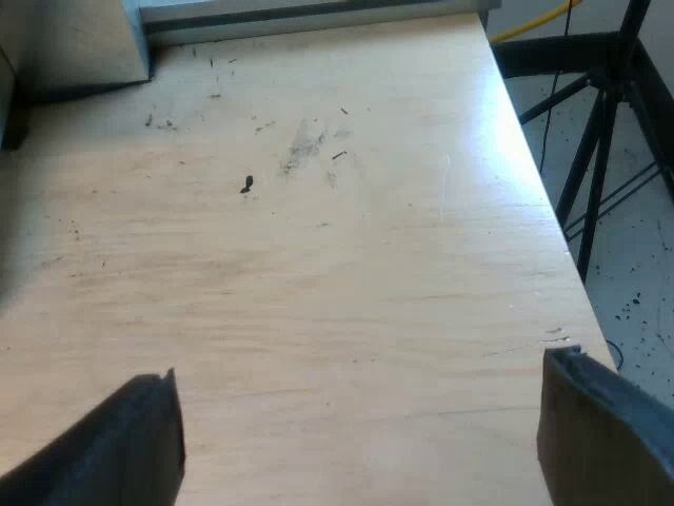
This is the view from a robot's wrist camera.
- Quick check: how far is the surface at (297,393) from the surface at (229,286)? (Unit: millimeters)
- approx 70 mm
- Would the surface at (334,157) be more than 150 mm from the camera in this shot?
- Yes.
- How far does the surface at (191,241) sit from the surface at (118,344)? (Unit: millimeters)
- It comes to 66 mm.
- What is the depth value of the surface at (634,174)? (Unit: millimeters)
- The camera is 1340 mm from the surface at (634,174).
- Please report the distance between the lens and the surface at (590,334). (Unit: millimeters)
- Somewhere near 303 mm.
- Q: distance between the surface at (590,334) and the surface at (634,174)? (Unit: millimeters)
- About 1164 mm apart.
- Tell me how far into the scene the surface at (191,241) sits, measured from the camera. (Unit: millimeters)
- Its depth is about 345 mm.
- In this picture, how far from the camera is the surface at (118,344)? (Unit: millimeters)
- I'd say 311 mm.
